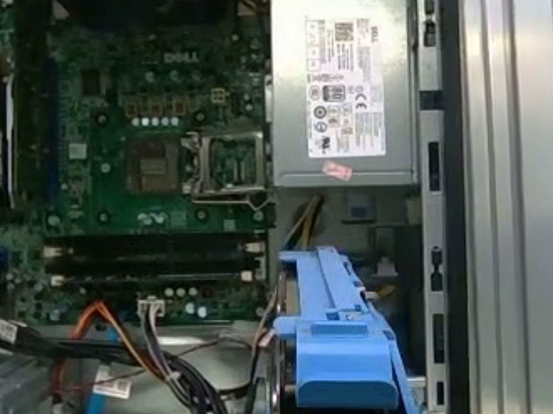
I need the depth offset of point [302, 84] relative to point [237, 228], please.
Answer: -137 mm.
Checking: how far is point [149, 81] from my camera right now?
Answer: 503 mm.
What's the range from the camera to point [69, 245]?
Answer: 501 mm.
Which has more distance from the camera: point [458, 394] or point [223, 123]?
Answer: Point [223, 123].
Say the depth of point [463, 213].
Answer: 350 mm.
